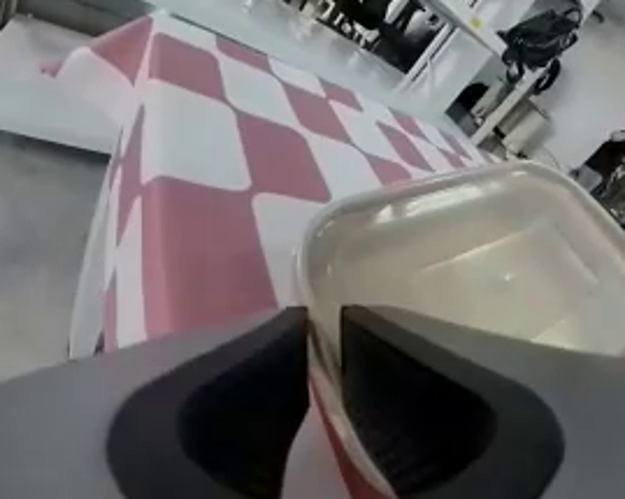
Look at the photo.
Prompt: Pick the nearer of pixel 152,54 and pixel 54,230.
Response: pixel 152,54

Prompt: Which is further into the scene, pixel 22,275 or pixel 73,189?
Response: pixel 73,189

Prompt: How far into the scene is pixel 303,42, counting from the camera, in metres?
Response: 1.020 metres

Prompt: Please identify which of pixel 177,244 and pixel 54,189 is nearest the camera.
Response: pixel 177,244

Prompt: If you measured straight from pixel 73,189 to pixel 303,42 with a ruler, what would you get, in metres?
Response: 0.880 metres

